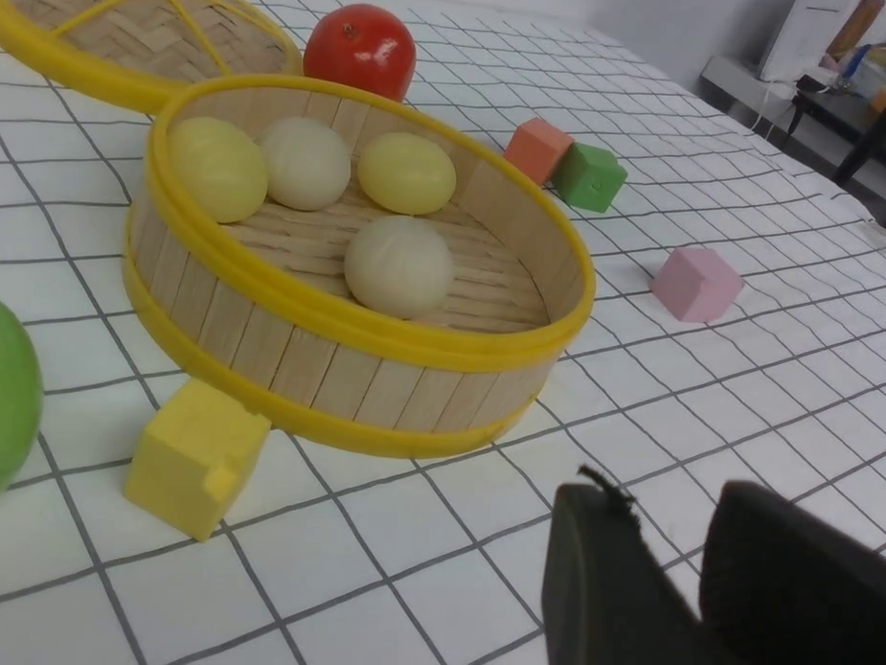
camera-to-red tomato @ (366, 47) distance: 567 mm.
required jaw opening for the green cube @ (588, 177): 45 mm.
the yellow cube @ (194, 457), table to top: 33 mm.
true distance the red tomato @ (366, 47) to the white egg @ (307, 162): 183 mm.
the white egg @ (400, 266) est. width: 47 mm.
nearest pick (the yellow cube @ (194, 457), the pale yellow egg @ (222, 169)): The yellow cube.
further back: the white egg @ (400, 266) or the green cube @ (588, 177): The green cube.
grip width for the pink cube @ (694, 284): 49 mm.
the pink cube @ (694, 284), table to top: 36 mm.
